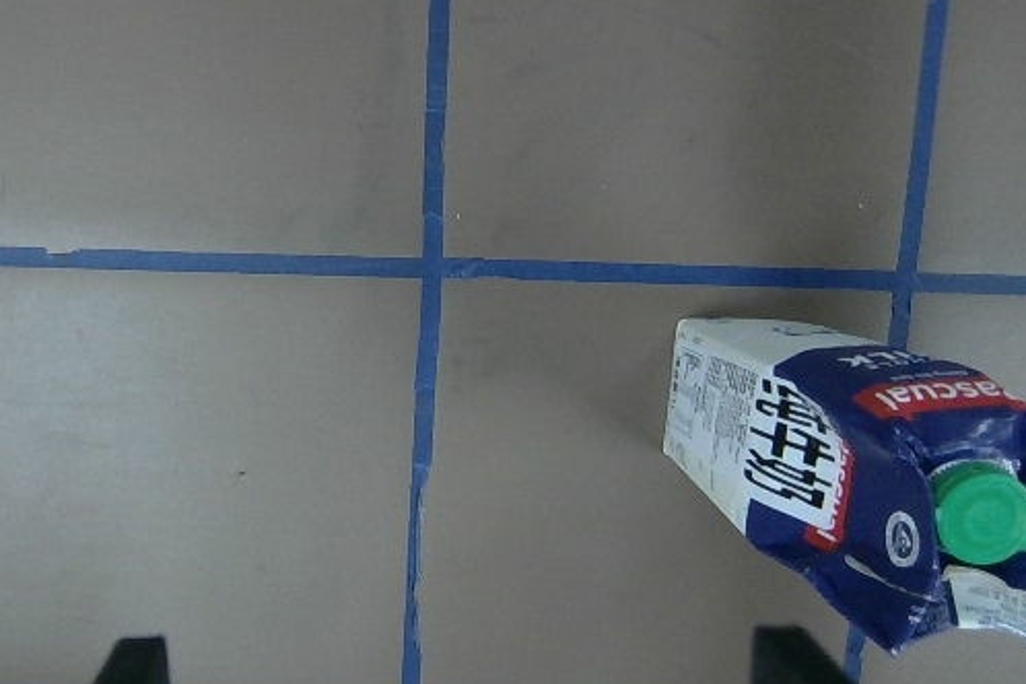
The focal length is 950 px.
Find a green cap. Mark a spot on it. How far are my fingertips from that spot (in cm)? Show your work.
Where the fingertips would meet: at (455, 658), depth ≈ 16.0 cm
Green cap: at (985, 507), depth ≈ 29.8 cm
Forward = object depth - fingertip depth = 29.8 - 16.0 = 13.8 cm
Right of the fingertips ≈ 17.6 cm
Down from the fingertips ≈ 0.5 cm
Total distance = sqrt(forward^2 + right^2 + down^2) = sqrt(13.8^2 + 17.6^2 + 0.5^2) = 22.4 cm
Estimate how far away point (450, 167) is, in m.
0.47
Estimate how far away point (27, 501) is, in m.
0.49
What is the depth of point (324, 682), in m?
0.52
